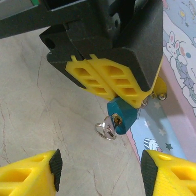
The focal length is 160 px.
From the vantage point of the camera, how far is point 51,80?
15.1cm

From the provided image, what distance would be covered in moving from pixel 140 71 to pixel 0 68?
116 mm

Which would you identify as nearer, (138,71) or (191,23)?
(138,71)

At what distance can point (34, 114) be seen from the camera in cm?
13.4

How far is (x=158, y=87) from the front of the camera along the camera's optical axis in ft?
0.407

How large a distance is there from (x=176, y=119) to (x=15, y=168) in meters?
0.110

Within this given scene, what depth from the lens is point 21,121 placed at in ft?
0.416

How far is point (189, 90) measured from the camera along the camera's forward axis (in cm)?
12.6

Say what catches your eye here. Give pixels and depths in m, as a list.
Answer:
- silver key (108, 124): 0.103 m
- small teal padlock (124, 116): 0.108 m

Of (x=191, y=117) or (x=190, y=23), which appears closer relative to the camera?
(x=191, y=117)

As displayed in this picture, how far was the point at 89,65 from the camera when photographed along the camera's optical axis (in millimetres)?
84

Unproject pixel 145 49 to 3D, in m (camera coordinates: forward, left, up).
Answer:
(0.072, -0.021, 0.022)

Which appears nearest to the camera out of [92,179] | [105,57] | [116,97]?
[105,57]

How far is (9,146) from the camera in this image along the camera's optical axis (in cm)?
11.8

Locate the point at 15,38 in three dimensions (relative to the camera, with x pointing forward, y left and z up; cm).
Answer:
(14.5, 7.5, 5.4)

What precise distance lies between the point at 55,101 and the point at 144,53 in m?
0.099

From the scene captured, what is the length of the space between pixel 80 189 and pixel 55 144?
0.043 meters

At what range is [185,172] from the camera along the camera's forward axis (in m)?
0.071
